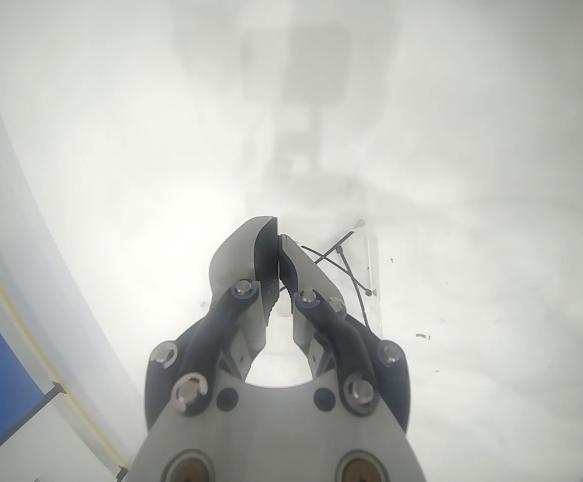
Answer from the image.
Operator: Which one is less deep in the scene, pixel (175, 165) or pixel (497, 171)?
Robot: pixel (497, 171)
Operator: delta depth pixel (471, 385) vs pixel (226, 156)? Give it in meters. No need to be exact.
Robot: 0.03 m
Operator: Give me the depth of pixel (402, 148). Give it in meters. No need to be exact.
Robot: 0.15 m
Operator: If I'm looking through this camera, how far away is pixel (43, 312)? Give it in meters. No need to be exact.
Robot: 1.66 m
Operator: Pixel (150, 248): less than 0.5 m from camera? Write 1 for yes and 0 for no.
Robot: 1
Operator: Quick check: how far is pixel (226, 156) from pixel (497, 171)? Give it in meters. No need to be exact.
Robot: 0.18 m
